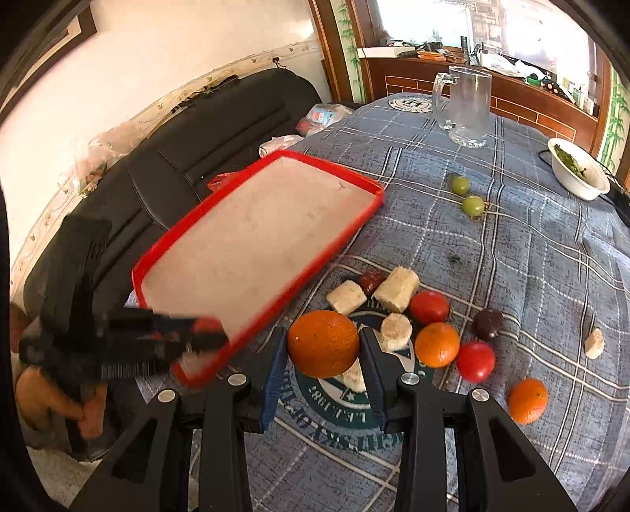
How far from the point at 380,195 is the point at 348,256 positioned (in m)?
0.086

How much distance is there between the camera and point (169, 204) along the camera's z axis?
31.16 inches

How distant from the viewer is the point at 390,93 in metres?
1.002

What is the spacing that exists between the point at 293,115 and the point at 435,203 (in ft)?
3.525

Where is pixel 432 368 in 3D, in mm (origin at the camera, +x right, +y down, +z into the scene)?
(90, 79, 171)

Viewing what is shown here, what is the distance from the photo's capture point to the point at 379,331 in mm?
201

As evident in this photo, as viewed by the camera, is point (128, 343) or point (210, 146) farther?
point (210, 146)

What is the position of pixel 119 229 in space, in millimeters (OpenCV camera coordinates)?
(-787, -161, 689)

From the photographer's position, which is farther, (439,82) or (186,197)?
(186,197)

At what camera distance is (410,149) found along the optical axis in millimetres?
360

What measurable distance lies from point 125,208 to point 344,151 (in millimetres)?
865

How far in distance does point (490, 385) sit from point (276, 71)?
4.653 feet

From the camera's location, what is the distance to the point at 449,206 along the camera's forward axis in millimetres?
267

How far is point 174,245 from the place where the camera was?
0.306 metres

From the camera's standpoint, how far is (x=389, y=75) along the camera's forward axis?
907mm

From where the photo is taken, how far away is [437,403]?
2.42 inches

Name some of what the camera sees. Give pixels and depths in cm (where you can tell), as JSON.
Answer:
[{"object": "white bowl", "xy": [579, 173]}, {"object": "blue checked cloth", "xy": [532, 256]}, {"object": "dark fruit", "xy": [487, 324], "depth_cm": 16.1}, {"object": "glass mug", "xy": [469, 106]}, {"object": "tray", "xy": [347, 232], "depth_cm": 24.4}, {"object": "black sofa", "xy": [197, 130], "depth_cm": 79.4}]

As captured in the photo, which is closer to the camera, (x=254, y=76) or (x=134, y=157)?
(x=134, y=157)
